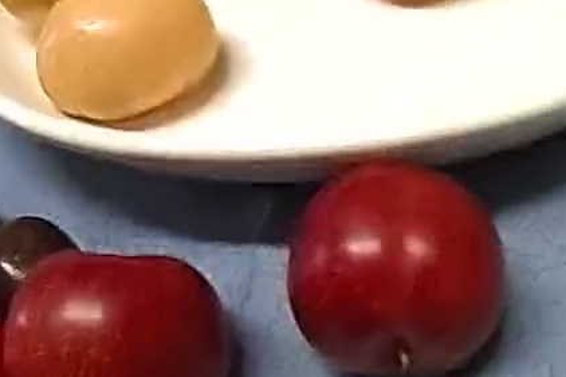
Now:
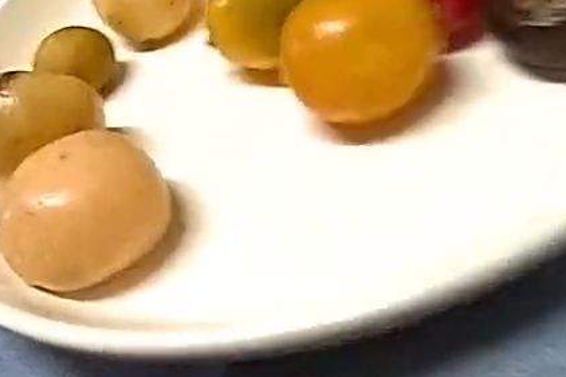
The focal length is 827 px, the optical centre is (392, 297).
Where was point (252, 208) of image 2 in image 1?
[297, 56]
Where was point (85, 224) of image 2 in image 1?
[136, 48]
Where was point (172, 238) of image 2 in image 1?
[216, 78]
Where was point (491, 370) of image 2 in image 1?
[543, 210]
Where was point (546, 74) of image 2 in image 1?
out of view
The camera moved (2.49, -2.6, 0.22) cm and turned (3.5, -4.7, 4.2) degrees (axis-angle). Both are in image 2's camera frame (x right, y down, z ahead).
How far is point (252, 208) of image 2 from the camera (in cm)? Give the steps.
Same point in image 1: (297, 56)
Lens distortion: too large to triangulate
Estimated depth ≈ 21.4 cm
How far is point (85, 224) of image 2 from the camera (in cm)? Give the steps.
Same point in image 1: (136, 48)
Lens distortion: too large to triangulate
Estimated depth ≈ 18.8 cm
